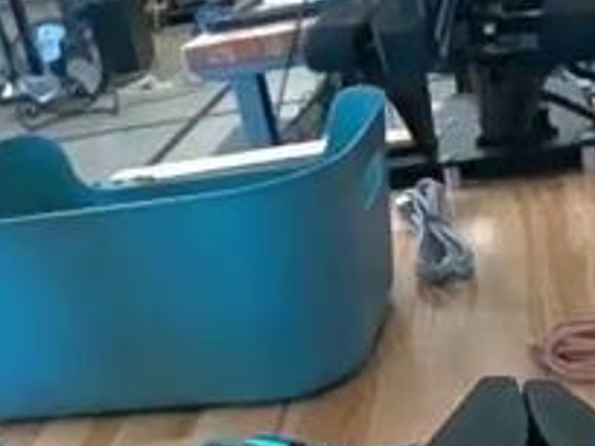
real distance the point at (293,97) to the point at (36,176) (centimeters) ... 148
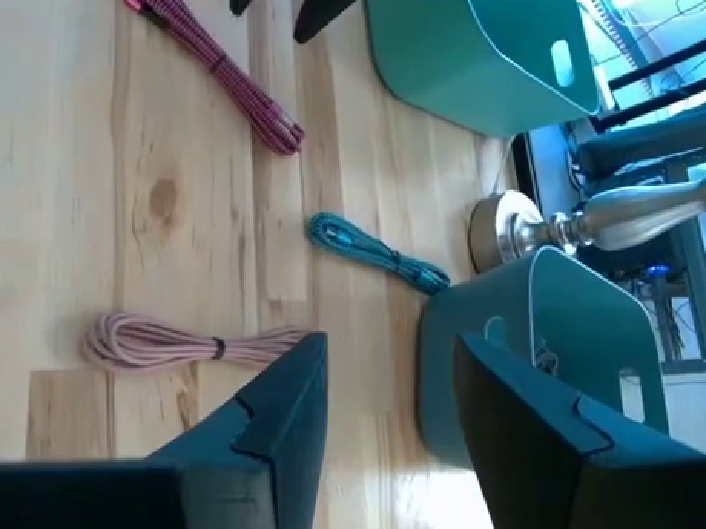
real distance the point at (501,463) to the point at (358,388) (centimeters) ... 32
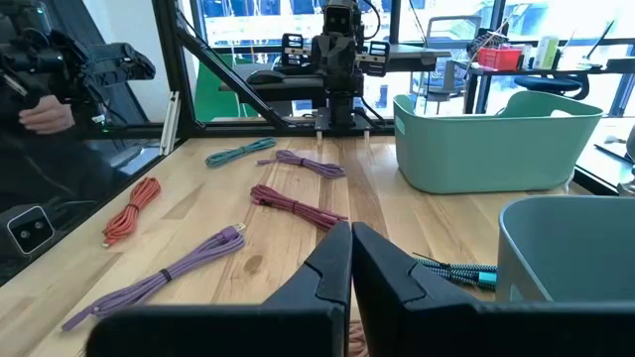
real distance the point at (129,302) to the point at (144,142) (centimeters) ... 54
